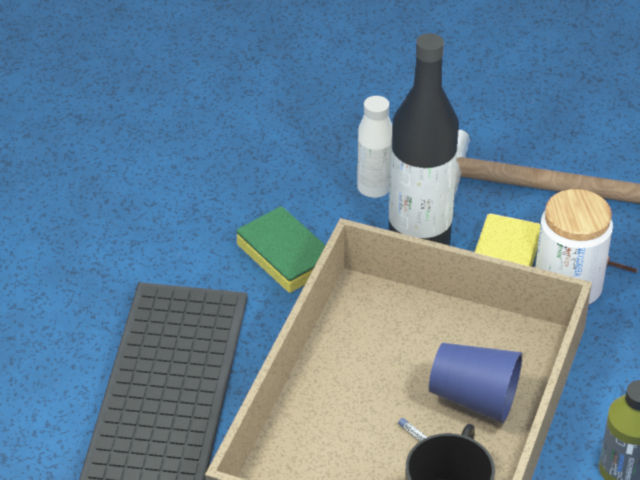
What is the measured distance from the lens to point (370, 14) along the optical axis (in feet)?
7.79

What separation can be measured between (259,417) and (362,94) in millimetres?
595

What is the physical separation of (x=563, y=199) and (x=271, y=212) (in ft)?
1.18

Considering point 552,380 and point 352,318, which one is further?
point 352,318

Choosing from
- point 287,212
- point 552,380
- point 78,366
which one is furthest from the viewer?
point 287,212

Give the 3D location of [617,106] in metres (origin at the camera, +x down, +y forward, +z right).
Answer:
(-0.176, 2.230, 0.393)

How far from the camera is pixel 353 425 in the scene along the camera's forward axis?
6.026 feet

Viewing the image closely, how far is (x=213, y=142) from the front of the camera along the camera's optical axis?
2179 mm

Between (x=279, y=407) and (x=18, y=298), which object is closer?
(x=279, y=407)

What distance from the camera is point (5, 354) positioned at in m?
1.92

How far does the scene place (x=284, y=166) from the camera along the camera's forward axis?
2.15m

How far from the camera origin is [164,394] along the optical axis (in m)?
1.85

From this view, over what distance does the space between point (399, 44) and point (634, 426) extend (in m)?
0.79

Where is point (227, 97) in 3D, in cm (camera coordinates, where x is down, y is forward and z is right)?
(-18.9, 224.4, -12.3)

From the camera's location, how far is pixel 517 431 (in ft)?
6.00

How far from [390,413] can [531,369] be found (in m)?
0.17

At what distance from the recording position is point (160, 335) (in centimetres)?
191.7
